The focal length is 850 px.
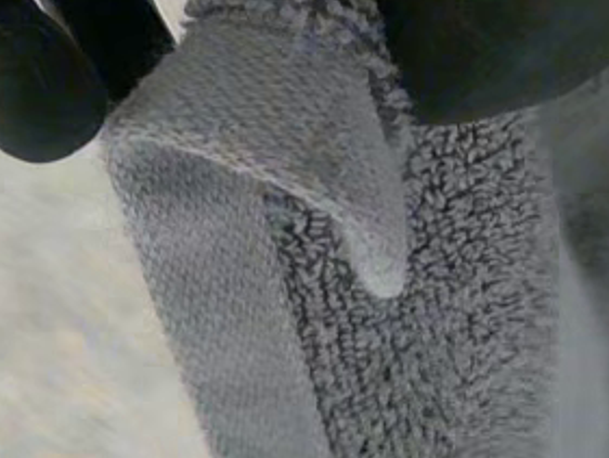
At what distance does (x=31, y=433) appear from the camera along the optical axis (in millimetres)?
554

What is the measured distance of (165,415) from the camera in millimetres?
574

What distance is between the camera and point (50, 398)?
55.8 centimetres

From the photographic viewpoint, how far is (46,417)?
0.56m

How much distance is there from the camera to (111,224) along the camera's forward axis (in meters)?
0.57

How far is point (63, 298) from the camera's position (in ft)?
1.84

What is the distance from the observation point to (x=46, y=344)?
0.56 metres
